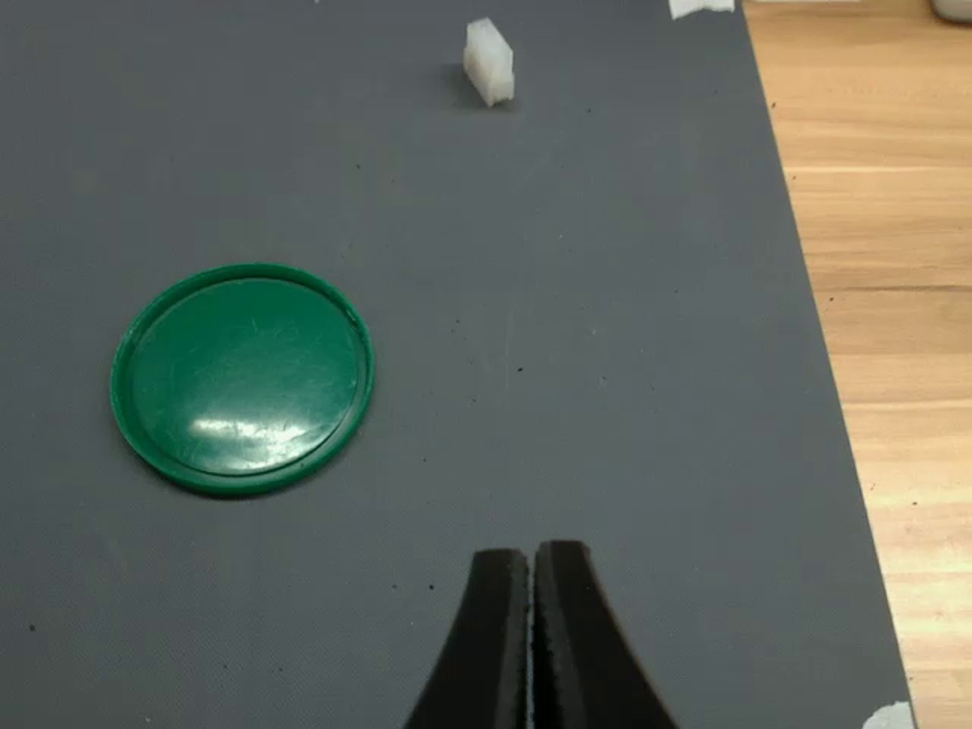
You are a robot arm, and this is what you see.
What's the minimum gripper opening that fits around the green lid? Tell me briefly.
Around 8.6 cm across.
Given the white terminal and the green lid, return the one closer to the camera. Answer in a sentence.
It looks like the green lid is nearer.
